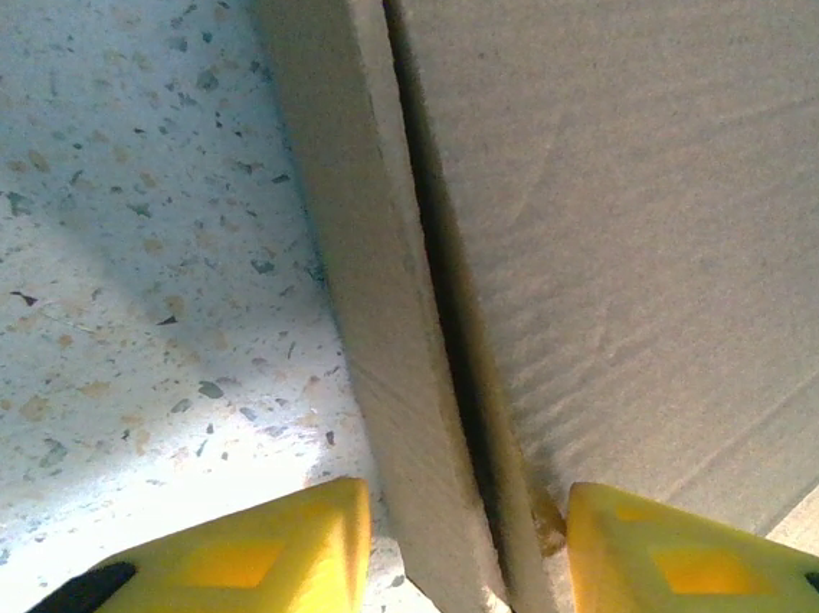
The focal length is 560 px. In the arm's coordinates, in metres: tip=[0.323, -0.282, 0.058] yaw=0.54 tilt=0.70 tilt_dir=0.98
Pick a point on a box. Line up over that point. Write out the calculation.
Box: at (659, 154)
Going straight down, the gripper lands at: (442, 492)
Offset right in the image: about 0.041 m
Offset up in the image: about 0.059 m
Image right, in the arm's axes = (cos(yaw), sin(yaw)) = (cos(0.54), sin(0.54)) = (0.858, 0.514)
Image up, in the arm's axes = (-sin(yaw), cos(yaw)) = (-0.514, 0.858)
Move = offset right * image right + offset up * image up = 0.041 * (0.858, 0.514) + 0.059 * (-0.514, 0.858) = (0.005, 0.072) m
New position = tip + move = (0.323, -0.282) + (0.005, 0.072) = (0.328, -0.210) m
Distance to move = sqrt(0.005^2 + 0.072^2) = 0.072 m
Lined up before the move (within 0.02 m)? 0.072 >= 0.02, so no
